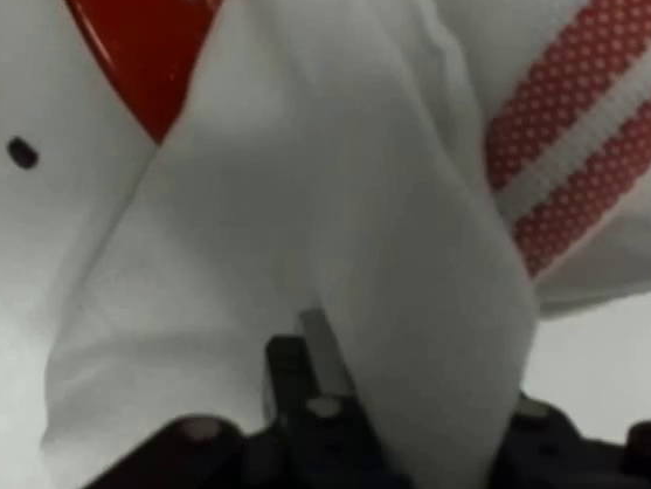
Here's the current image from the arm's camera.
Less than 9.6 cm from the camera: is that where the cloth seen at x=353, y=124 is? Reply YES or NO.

NO

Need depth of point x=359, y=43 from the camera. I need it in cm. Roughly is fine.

15

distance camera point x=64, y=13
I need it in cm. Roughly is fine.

20

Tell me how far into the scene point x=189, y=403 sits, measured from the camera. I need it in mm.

184

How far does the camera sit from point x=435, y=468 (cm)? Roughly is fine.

13

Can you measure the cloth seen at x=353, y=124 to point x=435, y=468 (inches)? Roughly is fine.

2

